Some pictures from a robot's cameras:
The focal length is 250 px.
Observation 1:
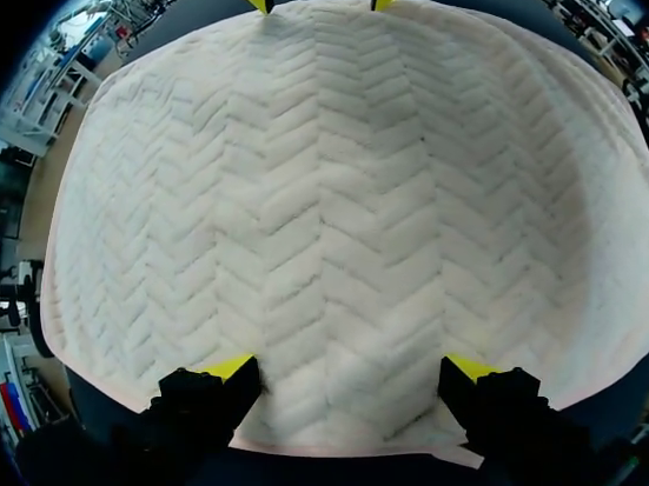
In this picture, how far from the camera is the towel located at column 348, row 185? 110mm
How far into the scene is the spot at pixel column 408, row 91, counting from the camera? 116mm
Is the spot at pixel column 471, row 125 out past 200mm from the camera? No
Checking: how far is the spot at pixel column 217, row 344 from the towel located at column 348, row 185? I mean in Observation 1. 97mm
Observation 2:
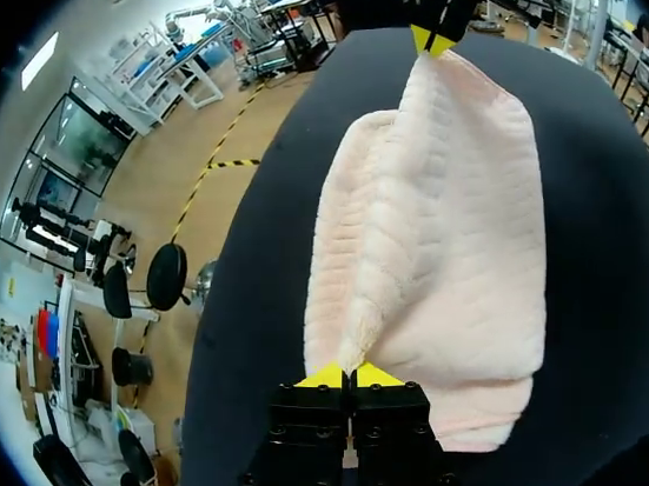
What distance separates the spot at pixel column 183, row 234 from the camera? 1565mm
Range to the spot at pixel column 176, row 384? 1127mm
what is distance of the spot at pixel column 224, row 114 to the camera 2017mm
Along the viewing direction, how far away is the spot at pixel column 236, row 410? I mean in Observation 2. 208mm
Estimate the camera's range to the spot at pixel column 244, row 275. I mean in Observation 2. 269mm
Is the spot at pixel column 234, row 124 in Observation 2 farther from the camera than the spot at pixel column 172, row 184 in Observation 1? Yes
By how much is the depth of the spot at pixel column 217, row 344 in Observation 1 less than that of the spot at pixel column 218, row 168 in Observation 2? 1570mm
